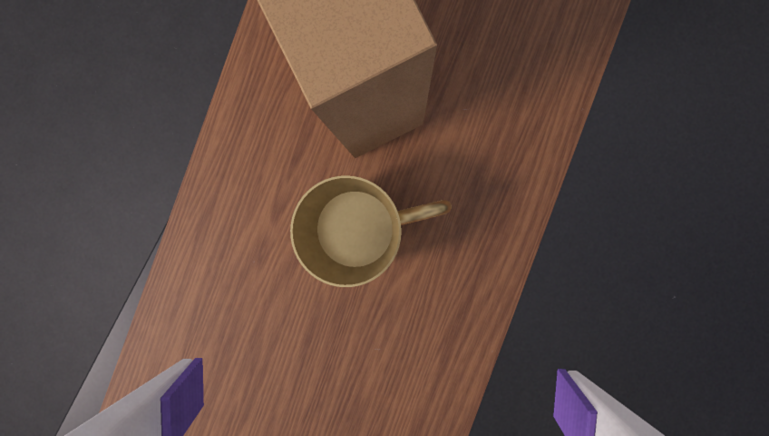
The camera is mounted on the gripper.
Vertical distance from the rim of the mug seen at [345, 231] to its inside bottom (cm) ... 6.3
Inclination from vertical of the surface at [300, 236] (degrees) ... 5
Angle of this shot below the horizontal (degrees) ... 88
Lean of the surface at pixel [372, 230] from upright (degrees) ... 90
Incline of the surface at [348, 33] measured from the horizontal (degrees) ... 0
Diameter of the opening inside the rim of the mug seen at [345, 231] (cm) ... 7.1
